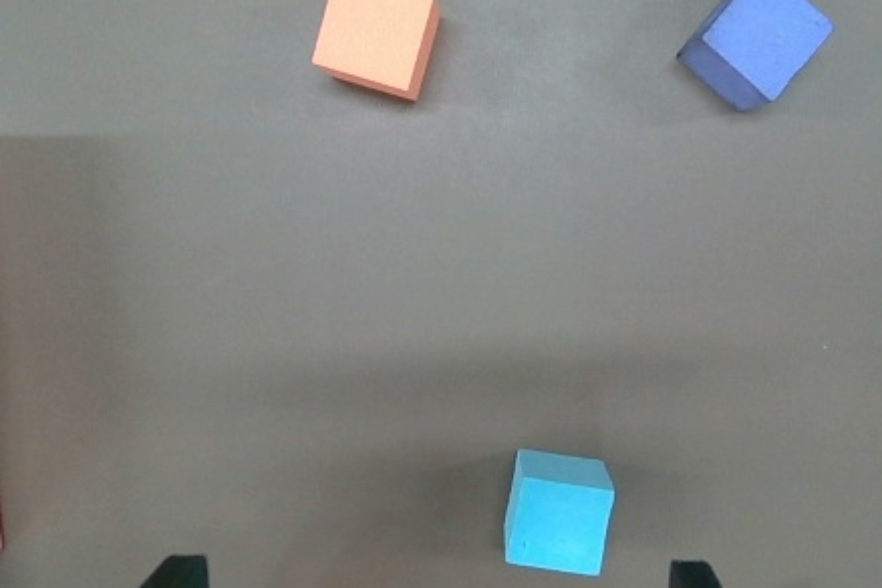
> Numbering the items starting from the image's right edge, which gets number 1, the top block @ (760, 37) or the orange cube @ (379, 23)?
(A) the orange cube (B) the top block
B
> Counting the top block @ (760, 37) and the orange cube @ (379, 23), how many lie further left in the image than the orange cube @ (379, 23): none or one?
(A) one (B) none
B
